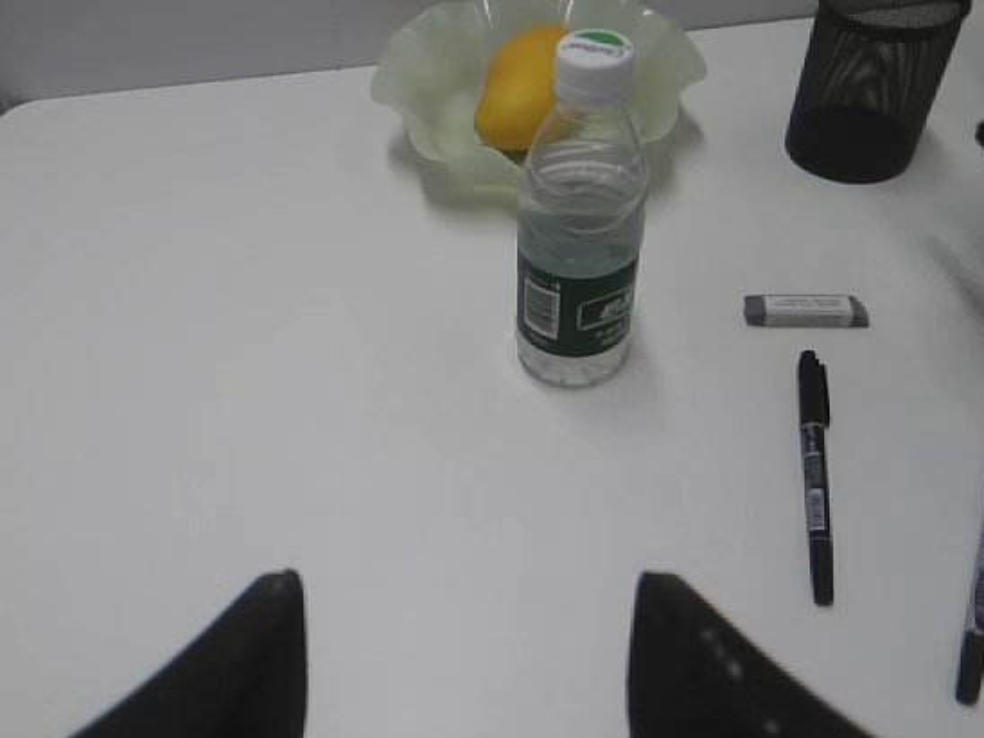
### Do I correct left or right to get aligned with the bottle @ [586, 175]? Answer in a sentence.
The side of the gripper that the bottle @ [586, 175] is on is the right.

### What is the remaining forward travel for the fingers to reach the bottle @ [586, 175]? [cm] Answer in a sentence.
In the gripper's forward direction, the gap from the tips to the bottle @ [586, 175] measures 27.7 centimeters.

